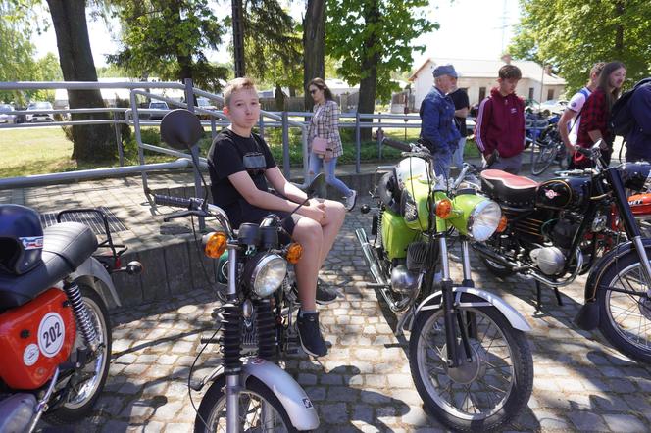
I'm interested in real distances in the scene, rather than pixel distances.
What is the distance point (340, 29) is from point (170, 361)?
39.6 ft

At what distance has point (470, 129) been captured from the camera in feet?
39.8

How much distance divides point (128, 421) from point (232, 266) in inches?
47.8

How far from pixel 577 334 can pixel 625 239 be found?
76cm

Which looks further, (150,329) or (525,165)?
(525,165)

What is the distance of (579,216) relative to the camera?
3.36 metres

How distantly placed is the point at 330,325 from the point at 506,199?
1.77 meters

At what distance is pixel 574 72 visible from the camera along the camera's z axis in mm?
20859

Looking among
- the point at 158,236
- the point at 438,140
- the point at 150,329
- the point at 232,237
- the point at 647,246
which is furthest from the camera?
the point at 438,140

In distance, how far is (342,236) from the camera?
579cm

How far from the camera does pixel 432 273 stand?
9.45 ft

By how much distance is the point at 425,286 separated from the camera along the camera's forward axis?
2.94m

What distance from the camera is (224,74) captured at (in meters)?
18.3

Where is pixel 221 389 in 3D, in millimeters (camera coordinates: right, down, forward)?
(-433, 718, 1893)

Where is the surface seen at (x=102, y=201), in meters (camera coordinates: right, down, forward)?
(-2.83, -0.19, 5.79)

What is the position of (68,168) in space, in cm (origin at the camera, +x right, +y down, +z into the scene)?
(-495, -93, 877)

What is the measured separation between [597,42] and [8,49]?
3266 centimetres

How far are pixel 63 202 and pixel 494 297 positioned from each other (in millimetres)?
5327

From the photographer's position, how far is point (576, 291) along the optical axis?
4117mm

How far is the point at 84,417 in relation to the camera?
2459 mm

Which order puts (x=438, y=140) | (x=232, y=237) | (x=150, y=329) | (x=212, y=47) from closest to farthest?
(x=232, y=237) < (x=150, y=329) < (x=438, y=140) < (x=212, y=47)

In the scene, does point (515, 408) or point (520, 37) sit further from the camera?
point (520, 37)

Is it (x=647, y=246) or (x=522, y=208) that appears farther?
(x=522, y=208)
